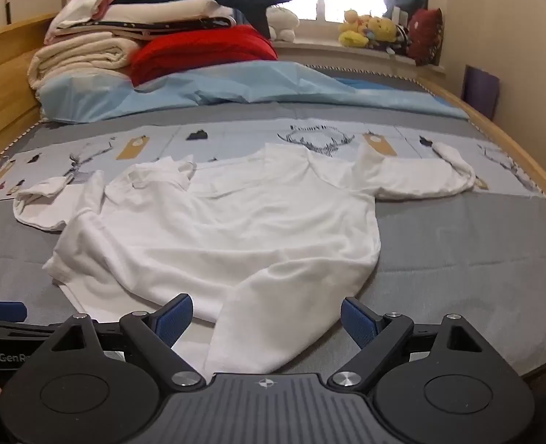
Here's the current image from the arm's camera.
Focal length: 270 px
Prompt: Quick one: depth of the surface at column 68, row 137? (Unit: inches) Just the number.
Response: 30

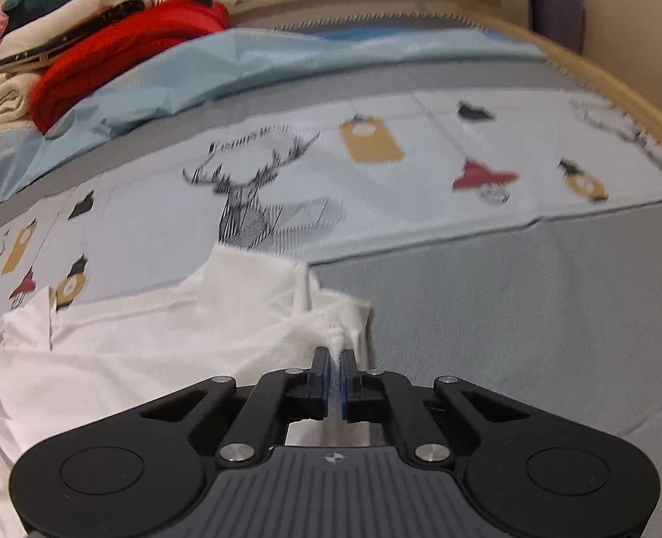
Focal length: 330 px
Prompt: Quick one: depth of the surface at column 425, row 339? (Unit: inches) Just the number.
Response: 8

